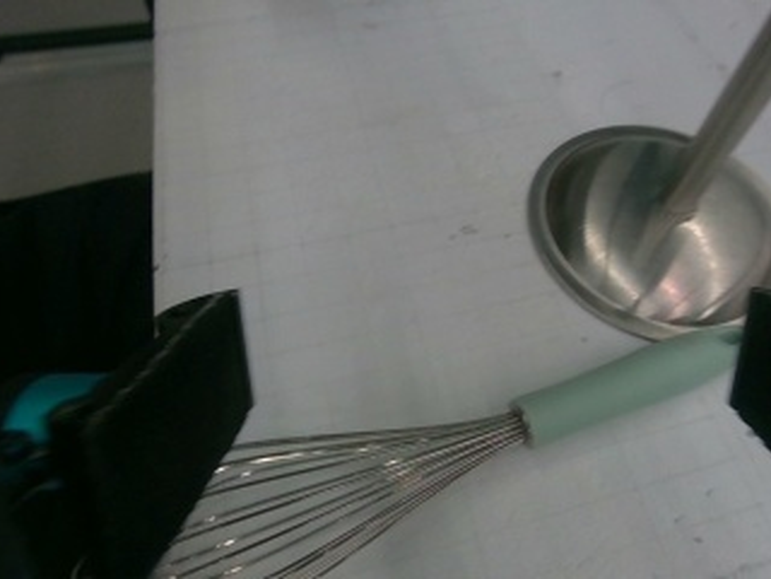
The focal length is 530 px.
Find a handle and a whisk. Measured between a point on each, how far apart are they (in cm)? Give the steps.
Handle: pixel (680, 363), depth ≈ 23.2 cm
Whisk: pixel (307, 495), depth ≈ 21.0 cm
Offset in the image plane ≈ 16.8 cm
Depth offset = 23.2 - 21.0 = 2.2 cm
Straight-line distance = √(offset in the image plane² + depth offset²) = √(16.8² + 2.2²) = 16.9 cm
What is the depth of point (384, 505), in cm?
20.9
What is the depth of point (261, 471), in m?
0.21
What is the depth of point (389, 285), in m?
0.26
